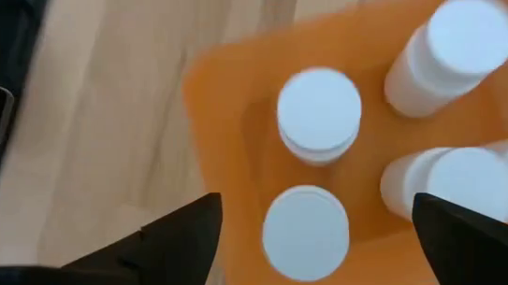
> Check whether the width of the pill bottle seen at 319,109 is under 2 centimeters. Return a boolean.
false
